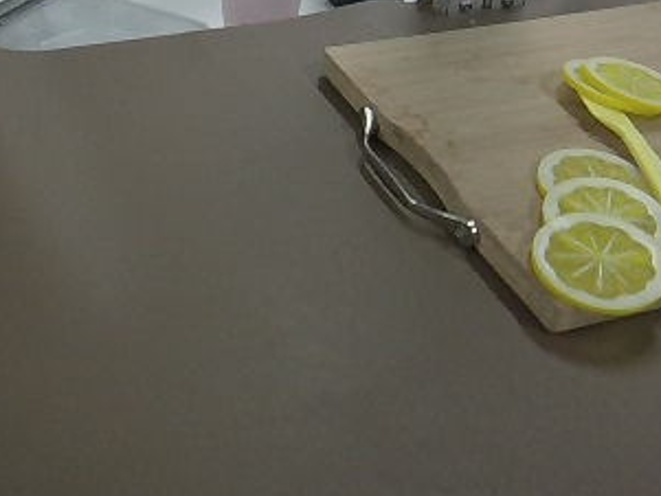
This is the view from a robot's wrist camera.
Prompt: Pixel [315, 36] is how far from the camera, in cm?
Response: Looks like 65.2 centimetres.

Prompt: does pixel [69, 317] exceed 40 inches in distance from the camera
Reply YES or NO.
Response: NO

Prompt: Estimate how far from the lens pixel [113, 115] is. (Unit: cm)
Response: That's 55.9 centimetres.

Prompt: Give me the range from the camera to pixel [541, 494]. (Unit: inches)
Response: It's roughly 15.6 inches from the lens.

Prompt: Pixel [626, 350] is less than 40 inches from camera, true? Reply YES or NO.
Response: YES

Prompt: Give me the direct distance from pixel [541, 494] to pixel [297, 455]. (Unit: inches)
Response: Roughly 3.5 inches in a straight line.

